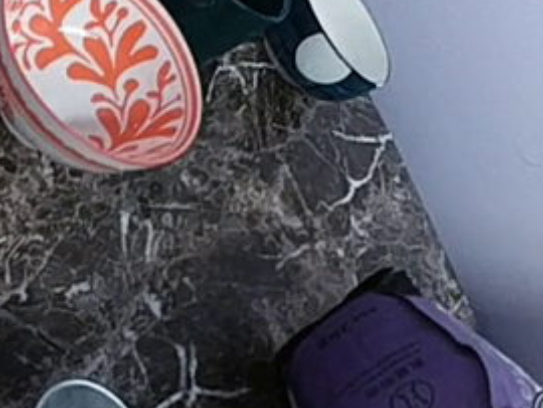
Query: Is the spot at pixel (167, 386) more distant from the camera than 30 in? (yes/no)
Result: No.
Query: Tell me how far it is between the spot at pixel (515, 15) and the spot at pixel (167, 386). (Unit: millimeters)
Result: Around 526 mm.
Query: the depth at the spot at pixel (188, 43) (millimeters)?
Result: Around 378 mm.
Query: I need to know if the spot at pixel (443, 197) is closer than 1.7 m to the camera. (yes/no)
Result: Yes.
